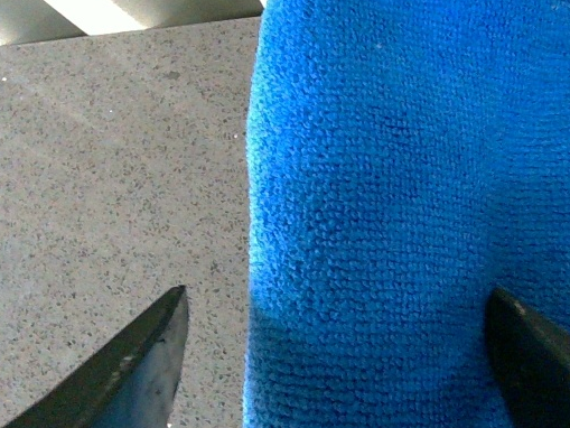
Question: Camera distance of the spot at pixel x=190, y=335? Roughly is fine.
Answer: Roughly 27 centimeters

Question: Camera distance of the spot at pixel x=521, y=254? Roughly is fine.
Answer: Roughly 10 centimeters

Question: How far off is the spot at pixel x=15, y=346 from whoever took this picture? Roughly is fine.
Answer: Roughly 31 centimeters

